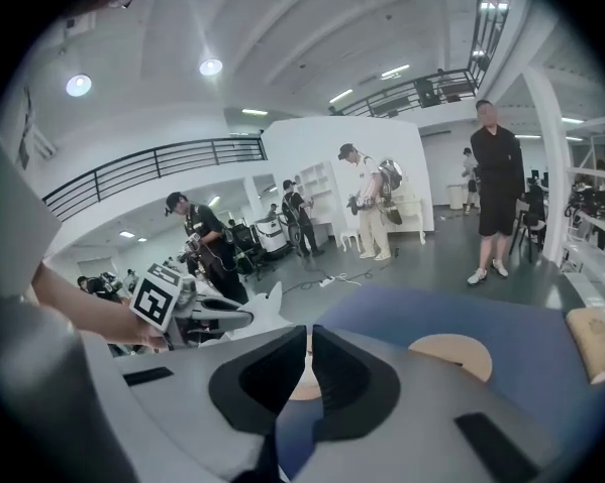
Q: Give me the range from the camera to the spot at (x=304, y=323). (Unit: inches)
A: 61 inches
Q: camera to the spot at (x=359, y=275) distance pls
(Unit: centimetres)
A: 208 centimetres
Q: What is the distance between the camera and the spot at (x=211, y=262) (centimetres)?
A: 151 centimetres
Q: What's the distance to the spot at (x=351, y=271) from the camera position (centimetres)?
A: 224 centimetres
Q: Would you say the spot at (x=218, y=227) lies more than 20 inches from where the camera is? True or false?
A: true
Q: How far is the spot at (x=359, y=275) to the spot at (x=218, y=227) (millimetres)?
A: 1912 millimetres
